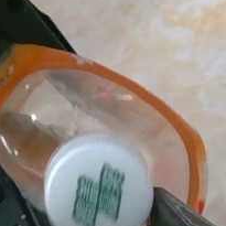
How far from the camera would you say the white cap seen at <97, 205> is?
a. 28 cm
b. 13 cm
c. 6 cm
b.
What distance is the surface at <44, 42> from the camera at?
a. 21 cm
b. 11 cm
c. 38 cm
a.
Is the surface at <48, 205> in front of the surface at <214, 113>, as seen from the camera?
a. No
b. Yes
b.
